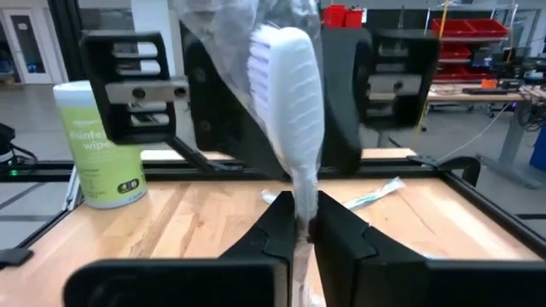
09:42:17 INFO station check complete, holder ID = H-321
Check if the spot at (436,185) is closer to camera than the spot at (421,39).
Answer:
No.
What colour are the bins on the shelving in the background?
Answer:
The bins on the shelving are red.
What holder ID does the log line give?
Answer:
The holder ID in the log is H-321.
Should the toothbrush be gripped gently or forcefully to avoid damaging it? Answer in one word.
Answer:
Gently
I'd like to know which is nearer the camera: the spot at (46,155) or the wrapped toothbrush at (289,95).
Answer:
wrapped toothbrush at (289,95)
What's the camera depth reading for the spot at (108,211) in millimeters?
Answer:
476
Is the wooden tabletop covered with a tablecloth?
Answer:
No, it is bare.
